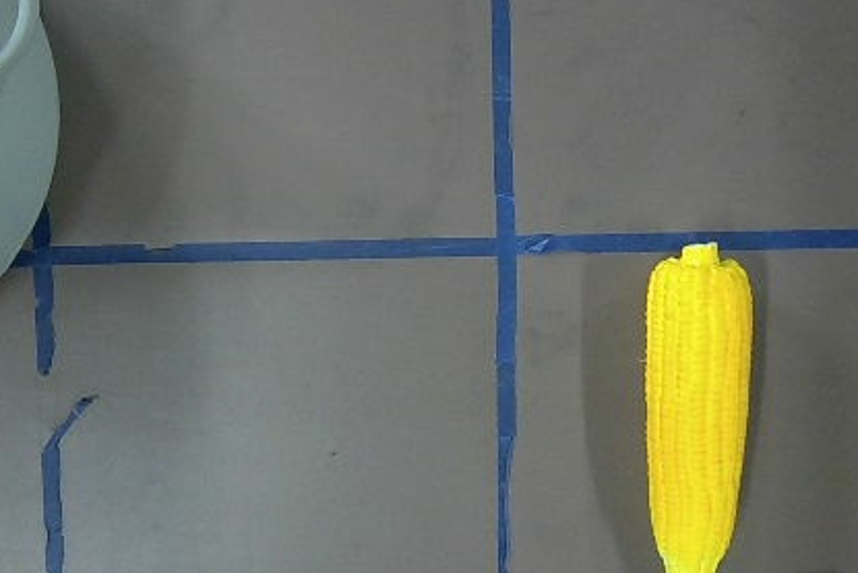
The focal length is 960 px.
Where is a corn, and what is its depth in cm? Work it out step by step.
Pixel: (697, 300)
Opposite edges: (648, 427), (745, 430)
Size in the image = √((745 − 648)² + (430 − 427)²) = 97 px
Real size ≈ 4.7 cm
Depth = focal length × real size ÷ size in the image = 960 × 4.7 ÷ 97 = 46.5 cm
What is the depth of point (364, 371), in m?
0.506
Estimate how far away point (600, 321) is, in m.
0.502
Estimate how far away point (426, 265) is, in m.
0.501
